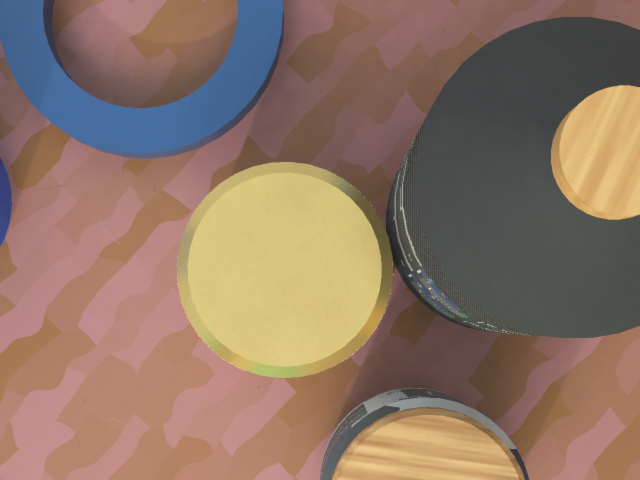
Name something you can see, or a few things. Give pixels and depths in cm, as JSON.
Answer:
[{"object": "bottle", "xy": [529, 185], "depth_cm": 44.7}]

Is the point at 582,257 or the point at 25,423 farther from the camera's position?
the point at 25,423

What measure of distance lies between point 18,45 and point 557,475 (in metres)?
0.272

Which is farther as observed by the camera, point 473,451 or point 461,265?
point 473,451

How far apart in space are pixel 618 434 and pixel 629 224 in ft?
0.970

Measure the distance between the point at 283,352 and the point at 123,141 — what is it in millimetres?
134

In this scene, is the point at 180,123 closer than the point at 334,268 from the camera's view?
No

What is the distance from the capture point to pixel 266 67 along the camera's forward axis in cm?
70.5

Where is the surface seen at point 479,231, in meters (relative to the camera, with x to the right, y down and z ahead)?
(0.042, -0.002, 0.472)

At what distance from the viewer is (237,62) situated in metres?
0.705

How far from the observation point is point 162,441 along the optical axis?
2.372 ft

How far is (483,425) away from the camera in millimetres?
613

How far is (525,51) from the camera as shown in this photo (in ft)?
1.575

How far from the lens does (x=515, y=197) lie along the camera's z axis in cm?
45.4

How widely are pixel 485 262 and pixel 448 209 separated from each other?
0.057 ft

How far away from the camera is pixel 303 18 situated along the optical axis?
0.730 meters

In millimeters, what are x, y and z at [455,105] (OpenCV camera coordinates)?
(36, -36, 485)

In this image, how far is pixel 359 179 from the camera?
0.727 meters
